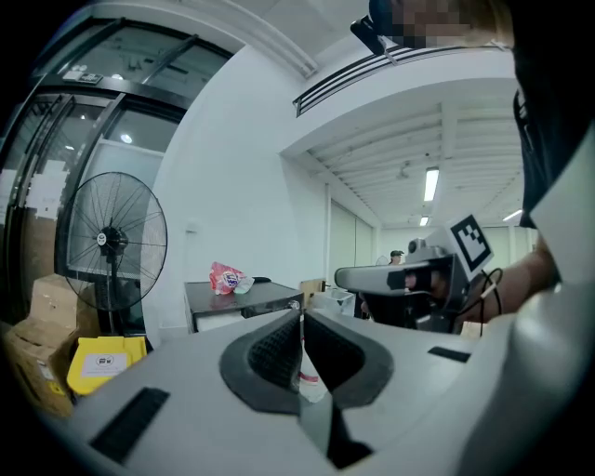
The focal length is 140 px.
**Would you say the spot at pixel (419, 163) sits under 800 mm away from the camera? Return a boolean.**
False

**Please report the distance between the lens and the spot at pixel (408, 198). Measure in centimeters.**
296.9 cm

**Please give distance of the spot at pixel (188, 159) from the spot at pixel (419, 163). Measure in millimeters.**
3198 mm

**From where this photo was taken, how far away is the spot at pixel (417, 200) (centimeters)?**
292.8 cm

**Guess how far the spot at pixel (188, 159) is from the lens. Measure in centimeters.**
98.1 cm

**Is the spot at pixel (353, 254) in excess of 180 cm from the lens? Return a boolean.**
True

